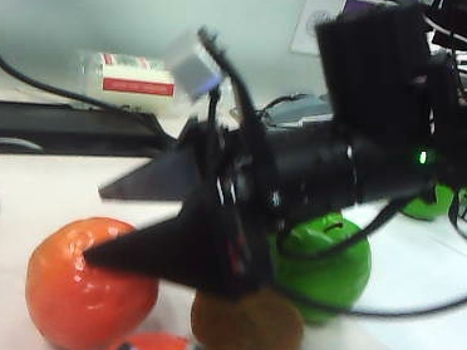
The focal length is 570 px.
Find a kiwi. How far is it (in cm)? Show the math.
Location: (251, 336)
Opposite edges: (196, 337), (302, 335)
Size in the image = sqrt((302 - 196)^2 + (337 - 335)^2) = 106 px
Actual size ≈ 6.4 cm
Distance from the camera = focal length * actual size / size in the image = 570 * 6.4 / 106 = 34.4 cm
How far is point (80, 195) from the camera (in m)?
0.49
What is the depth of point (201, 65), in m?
0.29
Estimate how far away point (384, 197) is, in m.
0.33
